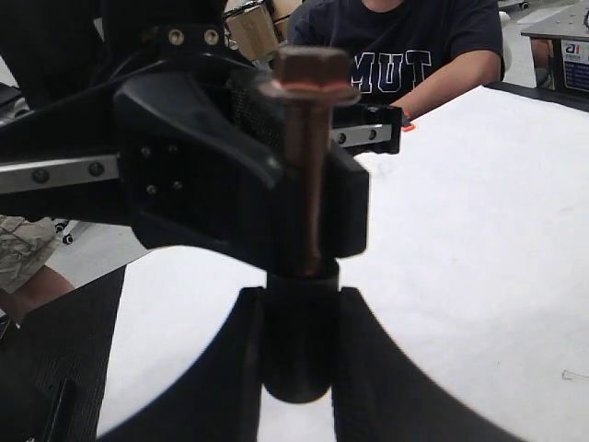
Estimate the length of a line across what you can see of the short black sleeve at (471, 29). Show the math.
Real size ≈ 9.3 cm
Edge pixels: (449, 29), (501, 29)
Size in pixels = 501 - 449 = 52 px
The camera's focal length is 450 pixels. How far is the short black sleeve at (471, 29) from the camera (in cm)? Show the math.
Distance from the camera = focal length · real size / size in pixels = 450 · 9.3 / 52 = 80.5 cm
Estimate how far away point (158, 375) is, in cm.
43.5
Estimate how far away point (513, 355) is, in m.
0.310
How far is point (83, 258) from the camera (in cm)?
269.8
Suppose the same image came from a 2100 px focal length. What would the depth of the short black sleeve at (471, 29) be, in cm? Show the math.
Distance from the camera = focal length · real size / size in pixels = 2100 · 9.3 / 52 = 375.6 cm
